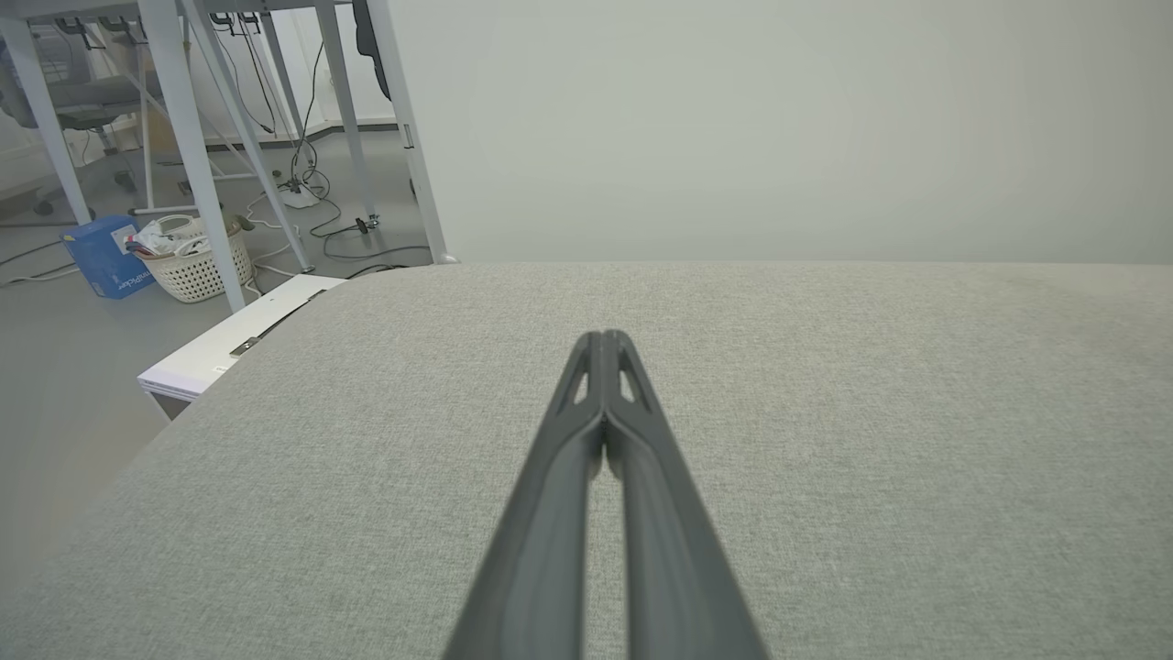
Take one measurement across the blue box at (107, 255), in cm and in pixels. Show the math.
Real size ≈ 23.4 cm
Edges: (95, 220), (122, 297)
Size in the image = √((122 - 95)² + (297 - 220)²) = 82 px
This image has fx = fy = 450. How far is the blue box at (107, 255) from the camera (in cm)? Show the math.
Distance = focal length · real size / size in the image = 450 · 23.4 / 82 = 128.4 cm
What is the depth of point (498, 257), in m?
0.76
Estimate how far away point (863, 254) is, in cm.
65.8
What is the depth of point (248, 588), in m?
0.21
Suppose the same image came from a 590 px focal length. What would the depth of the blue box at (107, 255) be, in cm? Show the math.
Distance = focal length · real size / size in the image = 590 · 23.4 / 82 = 168.4 cm
